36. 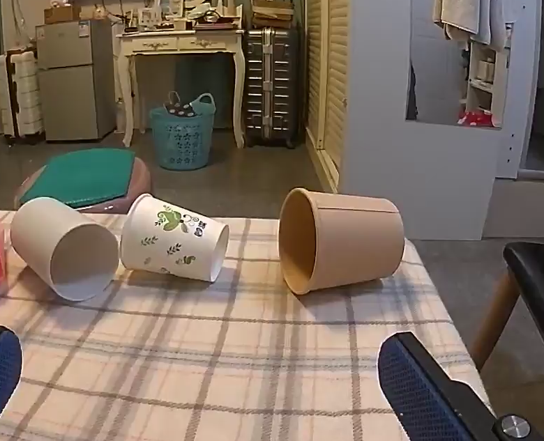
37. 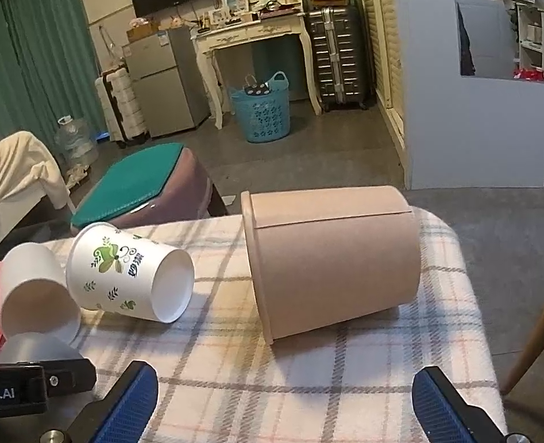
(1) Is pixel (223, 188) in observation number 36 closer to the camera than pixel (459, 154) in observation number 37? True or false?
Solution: false
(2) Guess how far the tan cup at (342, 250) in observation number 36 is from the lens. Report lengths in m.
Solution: 0.34 m
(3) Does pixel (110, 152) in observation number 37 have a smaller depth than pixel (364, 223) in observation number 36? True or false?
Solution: false
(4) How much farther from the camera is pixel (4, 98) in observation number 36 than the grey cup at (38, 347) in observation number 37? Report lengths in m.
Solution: 2.31 m
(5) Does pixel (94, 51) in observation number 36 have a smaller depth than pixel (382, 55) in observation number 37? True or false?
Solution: false
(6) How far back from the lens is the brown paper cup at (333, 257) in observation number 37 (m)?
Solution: 0.17 m
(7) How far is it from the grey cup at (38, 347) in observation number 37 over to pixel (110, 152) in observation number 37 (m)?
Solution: 2.97 m
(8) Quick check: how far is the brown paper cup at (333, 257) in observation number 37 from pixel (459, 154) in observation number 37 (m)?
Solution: 1.24 m
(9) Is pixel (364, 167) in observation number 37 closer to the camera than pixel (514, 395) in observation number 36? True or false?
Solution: false
